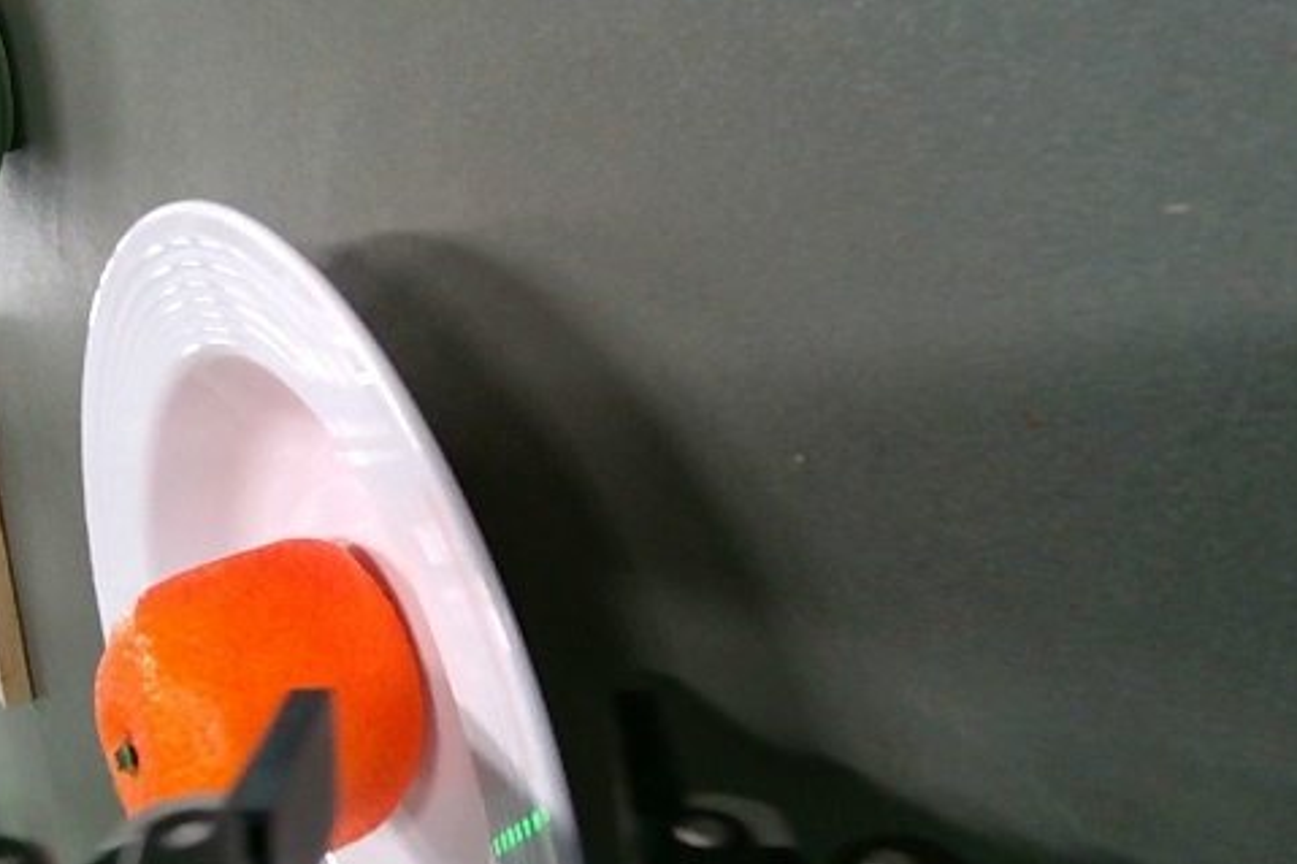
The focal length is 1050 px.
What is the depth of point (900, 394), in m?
0.124
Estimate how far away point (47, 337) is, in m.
0.451
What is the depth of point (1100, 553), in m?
0.109
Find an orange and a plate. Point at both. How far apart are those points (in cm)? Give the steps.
Orange: pixel (274, 618), depth ~ 20.1 cm
Plate: pixel (250, 421), depth ~ 23.8 cm
Gap in the image plane ~ 3.9 cm
Depth gap = 23.8 - 20.1 = 3.7 cm
Distance = sqrt(gap in the image plane**2 + depth gap**2) = sqrt(3.9**2 + 3.7**2) = 5.4 cm
